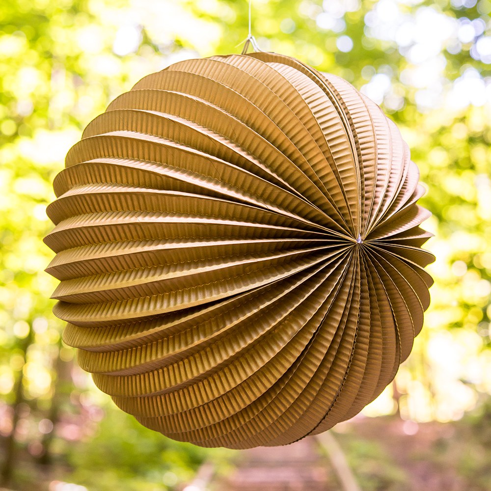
Width of the gold paper lantern located at (239, 250) please. Measure in mm.

230mm

